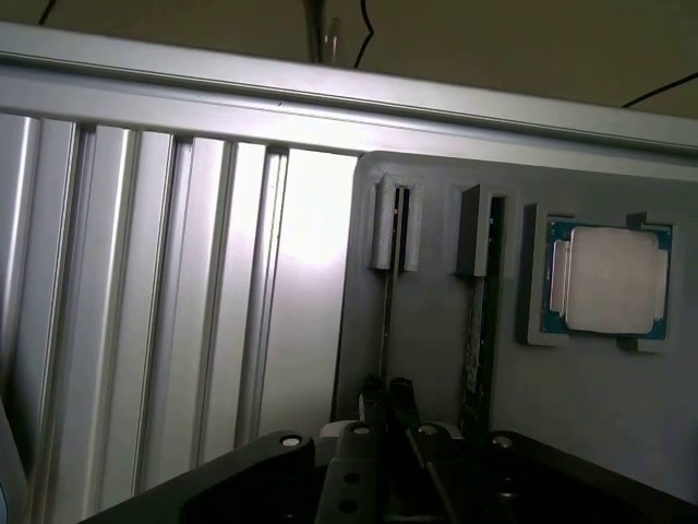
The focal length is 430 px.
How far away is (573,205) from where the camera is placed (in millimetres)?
180

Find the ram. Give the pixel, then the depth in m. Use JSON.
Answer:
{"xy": [387, 311], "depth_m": 0.172}

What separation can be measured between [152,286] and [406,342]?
0.108 metres

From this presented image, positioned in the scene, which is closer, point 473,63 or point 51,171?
point 51,171

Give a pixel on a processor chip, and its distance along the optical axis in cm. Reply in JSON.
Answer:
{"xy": [611, 278], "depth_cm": 16.9}

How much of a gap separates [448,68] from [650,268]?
1013mm

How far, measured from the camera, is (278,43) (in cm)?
100.8

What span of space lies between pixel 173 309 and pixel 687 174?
0.239 meters

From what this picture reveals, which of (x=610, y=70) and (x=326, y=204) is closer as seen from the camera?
(x=326, y=204)

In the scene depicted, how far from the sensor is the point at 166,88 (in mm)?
183

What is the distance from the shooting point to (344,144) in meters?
0.184

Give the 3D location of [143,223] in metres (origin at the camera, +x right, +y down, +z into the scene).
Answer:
(-0.085, -0.018, 0.178)

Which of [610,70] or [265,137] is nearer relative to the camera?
[265,137]

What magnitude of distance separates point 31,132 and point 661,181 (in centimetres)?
26.8

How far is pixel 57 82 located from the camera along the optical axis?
17.8cm

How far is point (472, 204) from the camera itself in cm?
16.5

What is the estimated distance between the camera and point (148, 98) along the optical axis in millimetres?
178

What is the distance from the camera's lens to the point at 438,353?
0.178 metres

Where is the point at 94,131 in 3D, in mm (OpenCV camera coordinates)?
(-107, -57, 179)
